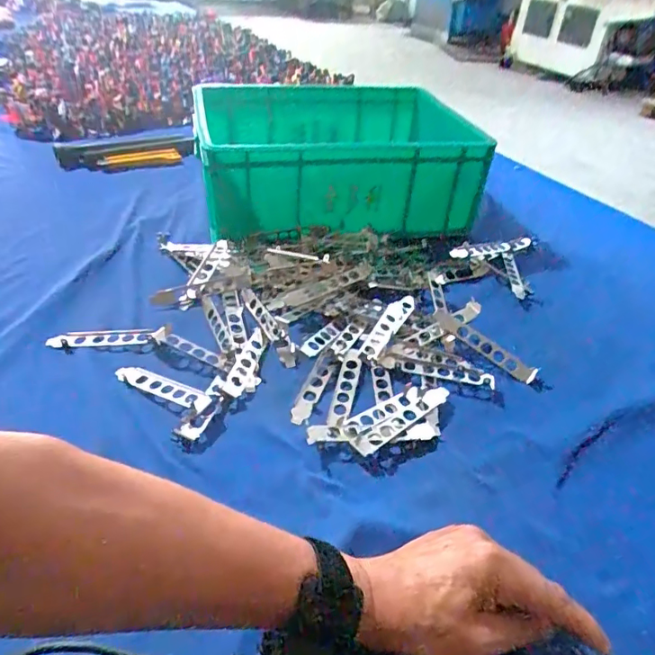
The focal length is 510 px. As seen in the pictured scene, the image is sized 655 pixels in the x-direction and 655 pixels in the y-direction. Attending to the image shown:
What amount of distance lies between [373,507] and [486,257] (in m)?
0.431

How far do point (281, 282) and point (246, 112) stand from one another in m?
0.391

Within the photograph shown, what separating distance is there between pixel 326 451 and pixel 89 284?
14.40 inches

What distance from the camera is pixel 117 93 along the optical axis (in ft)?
3.600

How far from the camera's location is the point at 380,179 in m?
0.699

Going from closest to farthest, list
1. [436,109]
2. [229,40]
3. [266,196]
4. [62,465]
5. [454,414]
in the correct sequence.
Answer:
[62,465], [454,414], [266,196], [436,109], [229,40]

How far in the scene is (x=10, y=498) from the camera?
198mm

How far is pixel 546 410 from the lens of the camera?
0.497m

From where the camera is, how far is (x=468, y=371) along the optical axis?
0.528 metres

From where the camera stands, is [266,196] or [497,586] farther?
[266,196]

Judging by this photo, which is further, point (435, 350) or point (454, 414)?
point (435, 350)

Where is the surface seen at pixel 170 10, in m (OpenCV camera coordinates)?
(-0.592, -1.197, 1.913)

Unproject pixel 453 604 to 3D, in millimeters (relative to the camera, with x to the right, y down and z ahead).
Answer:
(71, 156, 285)

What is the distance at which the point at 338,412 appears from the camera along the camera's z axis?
0.486 m

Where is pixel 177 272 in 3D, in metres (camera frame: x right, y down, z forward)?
(-0.192, -0.071, 0.651)

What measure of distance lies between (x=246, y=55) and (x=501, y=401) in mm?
1458

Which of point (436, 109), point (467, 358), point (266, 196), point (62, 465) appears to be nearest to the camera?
point (62, 465)

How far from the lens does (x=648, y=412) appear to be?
0.495 meters

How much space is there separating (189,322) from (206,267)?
3.36 inches

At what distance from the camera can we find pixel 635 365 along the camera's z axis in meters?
0.557

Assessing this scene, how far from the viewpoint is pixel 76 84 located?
1218mm

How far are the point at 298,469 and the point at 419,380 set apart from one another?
16.5 cm

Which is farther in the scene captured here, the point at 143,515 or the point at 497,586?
the point at 497,586
